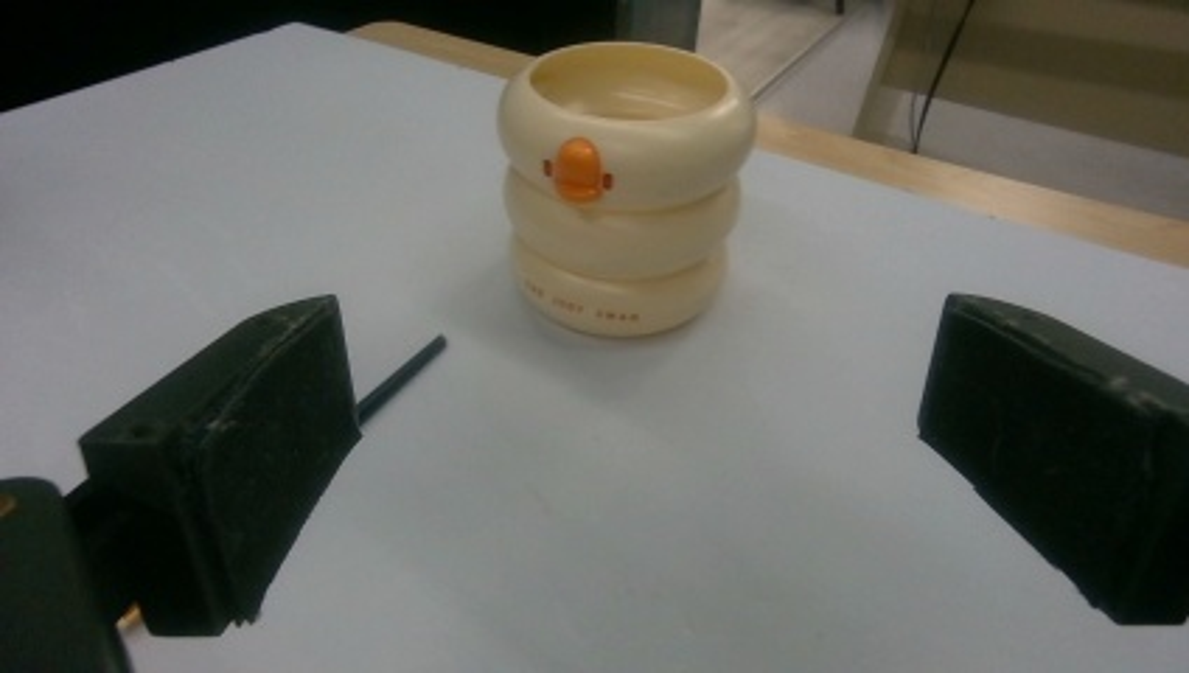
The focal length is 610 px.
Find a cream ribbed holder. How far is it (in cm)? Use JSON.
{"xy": [632, 220], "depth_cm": 23.0}
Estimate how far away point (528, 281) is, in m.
0.27
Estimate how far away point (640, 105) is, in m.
0.27
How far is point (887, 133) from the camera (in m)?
1.62
